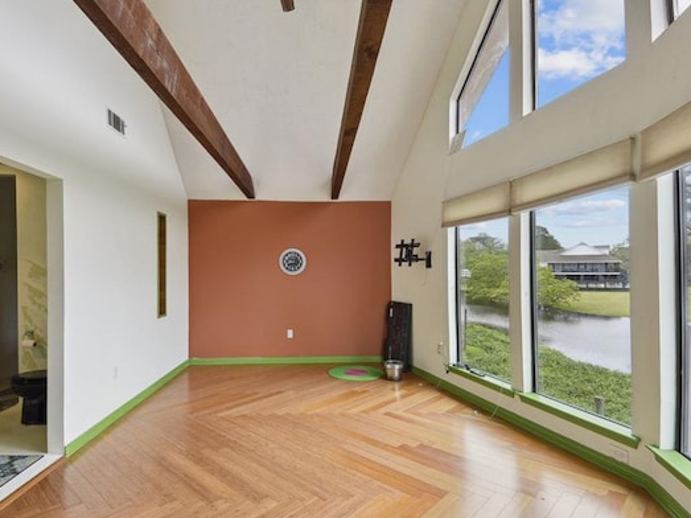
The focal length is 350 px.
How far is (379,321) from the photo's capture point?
5575 millimetres

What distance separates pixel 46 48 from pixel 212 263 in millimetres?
3439

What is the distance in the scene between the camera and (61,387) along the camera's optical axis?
246 centimetres

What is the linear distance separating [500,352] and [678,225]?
184 centimetres

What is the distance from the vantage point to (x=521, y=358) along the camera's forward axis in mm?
3231

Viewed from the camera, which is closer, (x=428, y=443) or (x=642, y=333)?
(x=642, y=333)

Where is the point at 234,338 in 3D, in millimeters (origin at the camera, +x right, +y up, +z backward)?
(-1737, -1243, -5290)

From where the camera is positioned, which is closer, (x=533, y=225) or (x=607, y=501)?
(x=607, y=501)

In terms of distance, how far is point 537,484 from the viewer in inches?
91.6

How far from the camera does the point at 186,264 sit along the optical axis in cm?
519

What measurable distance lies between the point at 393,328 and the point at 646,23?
13.2ft

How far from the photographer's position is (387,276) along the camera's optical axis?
5.61 m

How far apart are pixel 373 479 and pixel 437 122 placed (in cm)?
387

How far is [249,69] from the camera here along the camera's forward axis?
3763mm

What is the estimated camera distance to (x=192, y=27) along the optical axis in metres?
3.41

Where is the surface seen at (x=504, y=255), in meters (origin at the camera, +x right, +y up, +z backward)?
(1.54, 0.03, -3.56)

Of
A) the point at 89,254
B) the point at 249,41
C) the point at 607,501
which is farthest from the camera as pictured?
the point at 249,41

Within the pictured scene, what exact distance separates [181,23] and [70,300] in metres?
2.79

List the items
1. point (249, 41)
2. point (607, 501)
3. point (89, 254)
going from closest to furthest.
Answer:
point (607, 501) → point (89, 254) → point (249, 41)

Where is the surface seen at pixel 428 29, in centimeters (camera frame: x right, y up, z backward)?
(88, 247, -391)

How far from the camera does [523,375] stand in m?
3.21

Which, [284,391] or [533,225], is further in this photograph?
[284,391]

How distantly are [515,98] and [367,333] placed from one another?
12.0 ft
